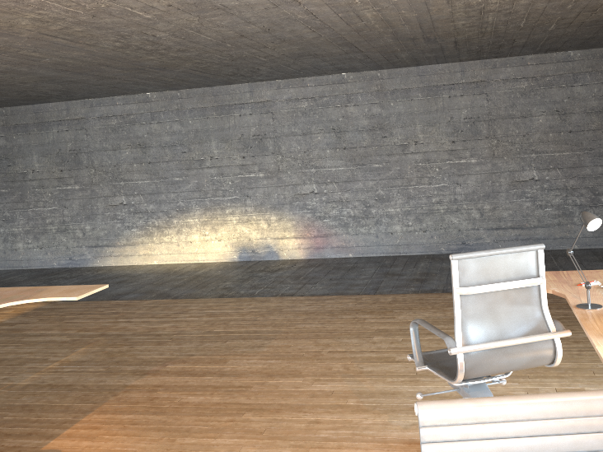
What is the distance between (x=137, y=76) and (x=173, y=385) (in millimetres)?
4744

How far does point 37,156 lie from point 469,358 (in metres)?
9.75

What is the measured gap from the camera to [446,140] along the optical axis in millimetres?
9892

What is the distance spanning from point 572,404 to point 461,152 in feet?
27.4

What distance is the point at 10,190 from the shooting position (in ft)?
37.8

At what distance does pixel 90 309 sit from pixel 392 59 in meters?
4.58

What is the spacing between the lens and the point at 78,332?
21.7ft

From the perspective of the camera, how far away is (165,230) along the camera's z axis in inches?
433

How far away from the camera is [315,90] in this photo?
33.5ft

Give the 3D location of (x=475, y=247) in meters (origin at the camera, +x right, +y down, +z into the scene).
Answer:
(2.36, 0.28, 9.99)

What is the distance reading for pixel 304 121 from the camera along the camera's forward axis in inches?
406

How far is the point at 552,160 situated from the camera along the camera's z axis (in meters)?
9.62

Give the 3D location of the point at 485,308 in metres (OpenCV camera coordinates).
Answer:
(0.77, 0.34, 3.12)

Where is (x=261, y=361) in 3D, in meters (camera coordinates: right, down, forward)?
(-0.29, 0.96, 5.32)

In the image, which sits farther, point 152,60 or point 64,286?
point 152,60

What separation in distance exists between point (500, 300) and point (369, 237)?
717 cm

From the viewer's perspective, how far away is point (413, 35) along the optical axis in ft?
22.8

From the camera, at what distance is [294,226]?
1053 centimetres

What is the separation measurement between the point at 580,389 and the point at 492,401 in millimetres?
2799

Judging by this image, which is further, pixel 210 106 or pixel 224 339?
pixel 210 106

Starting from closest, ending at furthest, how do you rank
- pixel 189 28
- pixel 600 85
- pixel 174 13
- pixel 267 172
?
1. pixel 174 13
2. pixel 189 28
3. pixel 600 85
4. pixel 267 172

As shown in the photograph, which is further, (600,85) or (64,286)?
(600,85)

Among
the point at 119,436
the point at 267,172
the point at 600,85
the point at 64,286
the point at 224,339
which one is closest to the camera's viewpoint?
the point at 119,436
